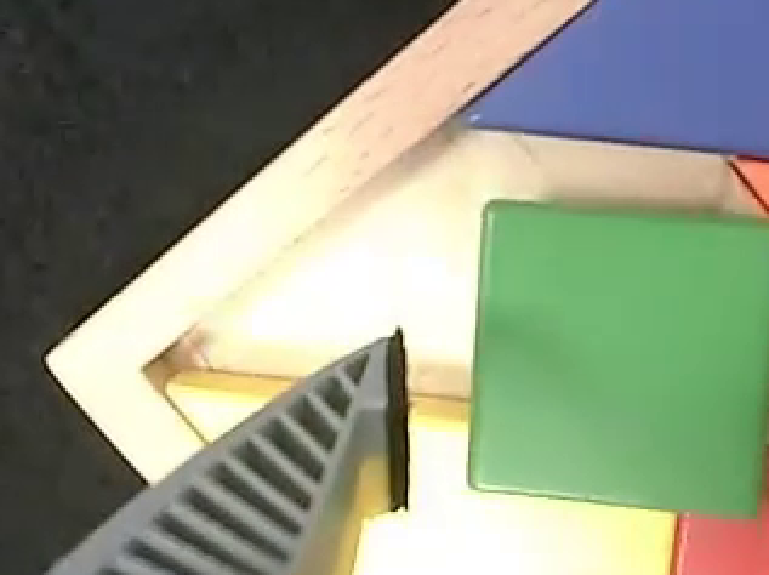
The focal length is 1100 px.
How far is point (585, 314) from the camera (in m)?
0.13
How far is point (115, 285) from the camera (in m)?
0.15
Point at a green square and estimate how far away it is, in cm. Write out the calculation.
Location: (634, 355)
Opposite edges: (608, 506), (640, 207)
Apparent size = √((640 - 608)² + (506 - 207)²) = 301 px
Actual size ≈ 3.6 cm
Distance from the camera = focal length · actual size / apparent size = 1100 · 3.6 / 301 = 13.2 cm
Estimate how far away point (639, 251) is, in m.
0.13
